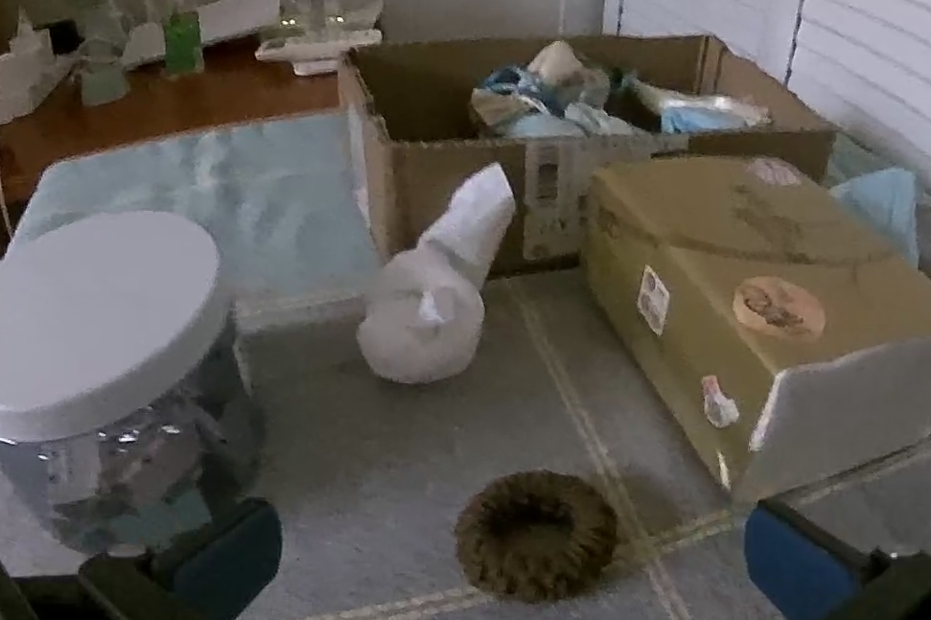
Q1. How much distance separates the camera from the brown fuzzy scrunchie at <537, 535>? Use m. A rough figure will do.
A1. ~0.21 metres.

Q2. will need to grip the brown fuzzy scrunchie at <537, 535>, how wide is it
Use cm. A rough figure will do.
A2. ~5 centimetres.

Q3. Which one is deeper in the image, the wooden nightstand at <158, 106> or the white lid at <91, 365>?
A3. The wooden nightstand.

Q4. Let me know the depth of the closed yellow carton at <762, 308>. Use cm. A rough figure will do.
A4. ~21 centimetres.

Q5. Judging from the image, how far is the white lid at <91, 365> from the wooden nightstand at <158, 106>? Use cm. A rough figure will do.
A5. ~58 centimetres.

